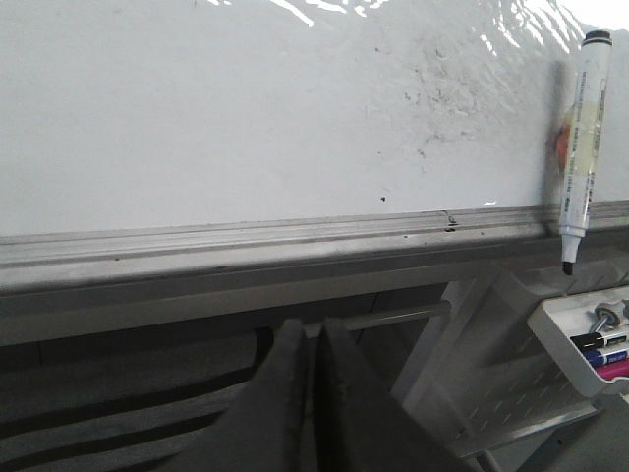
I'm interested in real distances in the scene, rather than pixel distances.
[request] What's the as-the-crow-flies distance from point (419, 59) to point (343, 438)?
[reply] ~22.1 cm.
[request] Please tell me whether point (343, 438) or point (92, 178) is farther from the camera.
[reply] Point (92, 178).
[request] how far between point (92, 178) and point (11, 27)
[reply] ~5.9 cm.
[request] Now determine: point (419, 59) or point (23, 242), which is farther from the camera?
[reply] Point (419, 59).
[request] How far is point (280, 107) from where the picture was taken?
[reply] ~21.7 cm.
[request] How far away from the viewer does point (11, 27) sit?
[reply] ~17.3 cm.
